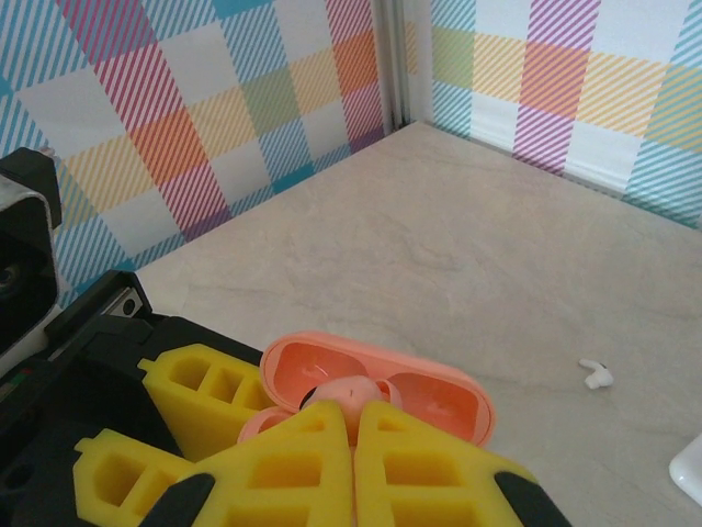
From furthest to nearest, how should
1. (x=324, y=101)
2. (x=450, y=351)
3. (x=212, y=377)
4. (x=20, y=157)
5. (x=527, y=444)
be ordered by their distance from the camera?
1. (x=324, y=101)
2. (x=450, y=351)
3. (x=527, y=444)
4. (x=212, y=377)
5. (x=20, y=157)

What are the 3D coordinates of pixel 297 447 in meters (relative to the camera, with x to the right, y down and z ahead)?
(-0.008, 0.030, 0.071)

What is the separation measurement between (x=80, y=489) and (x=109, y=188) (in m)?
0.588

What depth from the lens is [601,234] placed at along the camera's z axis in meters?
0.523

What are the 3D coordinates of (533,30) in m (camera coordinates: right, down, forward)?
(0.246, -0.308, 0.559)

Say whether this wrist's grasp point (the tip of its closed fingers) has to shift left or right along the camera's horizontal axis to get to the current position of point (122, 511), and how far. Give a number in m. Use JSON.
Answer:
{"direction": "left", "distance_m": 0.052}

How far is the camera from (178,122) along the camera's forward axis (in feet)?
2.003

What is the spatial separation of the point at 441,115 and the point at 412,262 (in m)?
0.362

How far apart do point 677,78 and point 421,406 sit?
54.3 cm

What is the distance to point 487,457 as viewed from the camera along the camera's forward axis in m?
0.067

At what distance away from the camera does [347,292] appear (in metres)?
0.521

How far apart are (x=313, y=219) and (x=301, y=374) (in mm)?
536

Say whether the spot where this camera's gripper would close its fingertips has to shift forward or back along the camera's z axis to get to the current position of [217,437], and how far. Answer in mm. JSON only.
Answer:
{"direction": "forward", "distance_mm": 34}

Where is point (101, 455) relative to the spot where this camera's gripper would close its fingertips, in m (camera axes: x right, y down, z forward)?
(-0.061, 0.011, 0.012)

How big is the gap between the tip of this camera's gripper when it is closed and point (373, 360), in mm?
19

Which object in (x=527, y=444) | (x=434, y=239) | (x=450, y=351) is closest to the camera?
(x=527, y=444)

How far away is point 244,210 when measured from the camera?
75.1 centimetres

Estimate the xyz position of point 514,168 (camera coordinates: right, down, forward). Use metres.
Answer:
(0.256, -0.146, 0.649)

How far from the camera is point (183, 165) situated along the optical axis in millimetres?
646

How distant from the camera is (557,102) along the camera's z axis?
0.582 meters

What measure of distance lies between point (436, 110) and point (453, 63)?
9.8cm

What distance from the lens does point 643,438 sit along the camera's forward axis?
350 mm

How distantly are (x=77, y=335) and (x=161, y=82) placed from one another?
0.533 meters

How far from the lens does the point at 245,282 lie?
22.19 inches

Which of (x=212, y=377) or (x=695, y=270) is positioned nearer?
(x=212, y=377)

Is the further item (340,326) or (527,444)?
(340,326)

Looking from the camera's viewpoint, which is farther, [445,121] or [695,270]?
[445,121]
